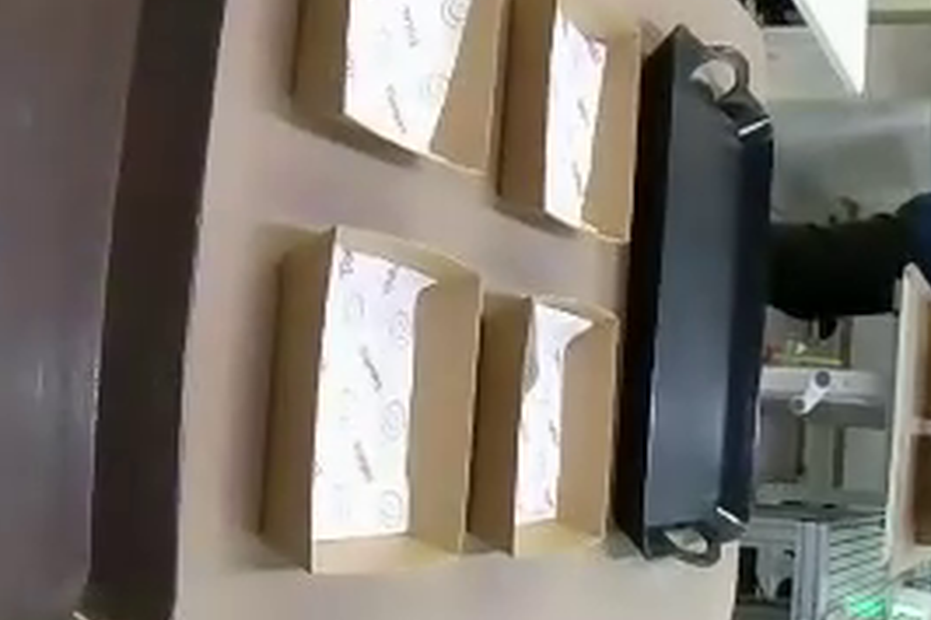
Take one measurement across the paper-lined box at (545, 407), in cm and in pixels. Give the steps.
Actual size ≈ 15.3 cm
Opposite edges: (535, 550), (554, 298)
Apparent size = √((554 - 535)² + (550 - 298)²) = 253 px
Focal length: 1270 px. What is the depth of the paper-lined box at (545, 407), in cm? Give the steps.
Depth = focal length × actual size / apparent size = 1270 × 15.3 / 253 = 76.8 cm
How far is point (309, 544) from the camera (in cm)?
51.6
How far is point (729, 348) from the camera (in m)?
1.088
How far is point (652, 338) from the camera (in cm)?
88.4
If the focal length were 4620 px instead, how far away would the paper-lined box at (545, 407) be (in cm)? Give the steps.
Depth = focal length × actual size / apparent size = 4620 × 15.3 / 253 = 279.4 cm
